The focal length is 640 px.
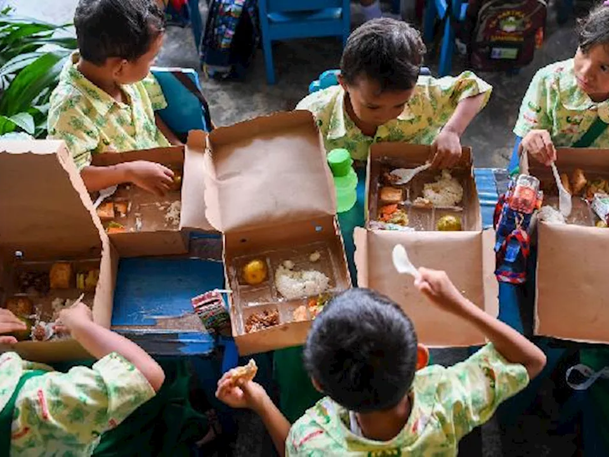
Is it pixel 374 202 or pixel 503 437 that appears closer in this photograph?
pixel 374 202

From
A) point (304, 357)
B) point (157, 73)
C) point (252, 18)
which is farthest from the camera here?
point (252, 18)

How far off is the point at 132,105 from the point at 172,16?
191 centimetres

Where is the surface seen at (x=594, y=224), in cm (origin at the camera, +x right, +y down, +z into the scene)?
(83, -1, 182)

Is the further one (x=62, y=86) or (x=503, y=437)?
(x=503, y=437)

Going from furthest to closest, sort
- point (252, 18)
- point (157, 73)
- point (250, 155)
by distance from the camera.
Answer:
point (252, 18), point (157, 73), point (250, 155)

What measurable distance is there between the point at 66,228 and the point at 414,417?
1067 millimetres

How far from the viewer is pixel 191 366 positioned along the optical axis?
201 centimetres

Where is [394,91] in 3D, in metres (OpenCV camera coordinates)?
(0.26, -0.39, 1.81)

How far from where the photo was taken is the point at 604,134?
6.97ft

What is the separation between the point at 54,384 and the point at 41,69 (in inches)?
74.8

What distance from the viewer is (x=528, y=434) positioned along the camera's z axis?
7.64 feet

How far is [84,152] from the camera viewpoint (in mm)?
1914

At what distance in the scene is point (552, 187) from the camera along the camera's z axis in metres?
1.89

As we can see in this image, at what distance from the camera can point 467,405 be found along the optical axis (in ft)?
4.41

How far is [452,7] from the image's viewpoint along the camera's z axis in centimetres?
326

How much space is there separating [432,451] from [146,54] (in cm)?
139

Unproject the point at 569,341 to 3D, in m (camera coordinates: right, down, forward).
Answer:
(0.66, 0.28, 1.58)

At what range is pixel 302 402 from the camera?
5.73ft

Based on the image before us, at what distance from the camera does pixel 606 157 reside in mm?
1862

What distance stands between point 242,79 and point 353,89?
1886 mm

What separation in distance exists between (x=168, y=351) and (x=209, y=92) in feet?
7.23

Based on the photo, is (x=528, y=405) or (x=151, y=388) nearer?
(x=151, y=388)
